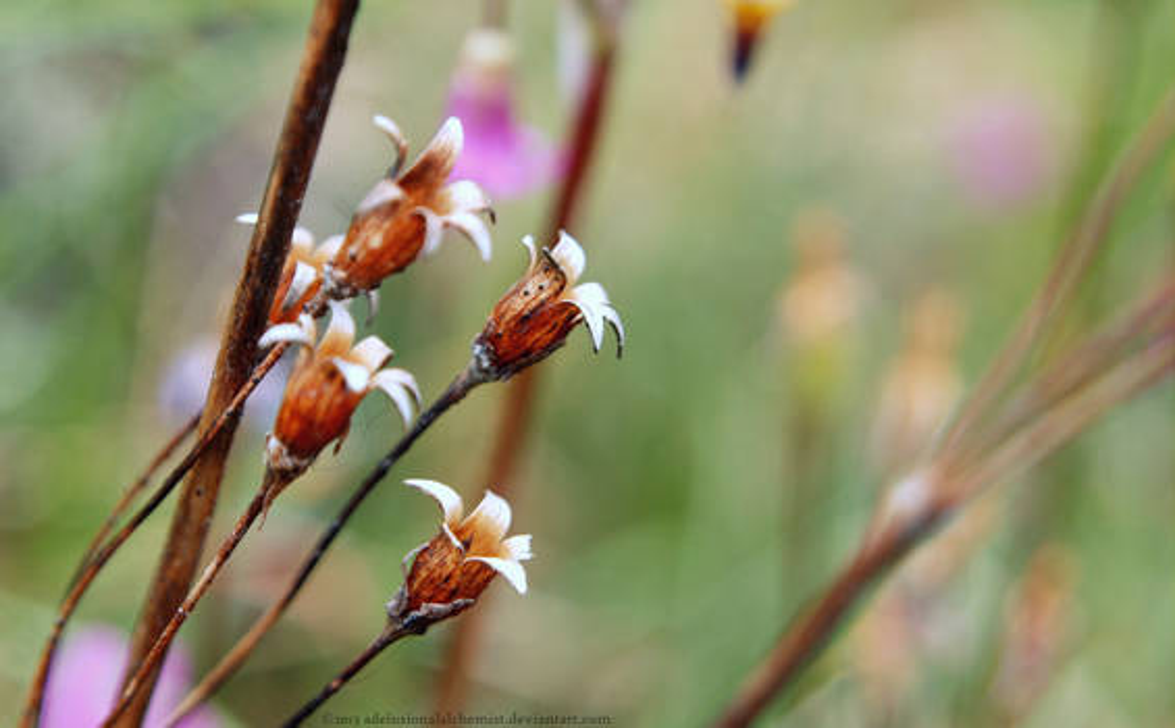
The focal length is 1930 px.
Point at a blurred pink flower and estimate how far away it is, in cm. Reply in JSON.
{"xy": [495, 123], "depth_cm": 23.8}
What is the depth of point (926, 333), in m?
0.251
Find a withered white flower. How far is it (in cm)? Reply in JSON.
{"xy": [408, 215], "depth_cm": 14.0}
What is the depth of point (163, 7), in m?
0.289
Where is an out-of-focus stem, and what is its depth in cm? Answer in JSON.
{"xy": [531, 381], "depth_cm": 22.2}
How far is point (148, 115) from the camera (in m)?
0.301
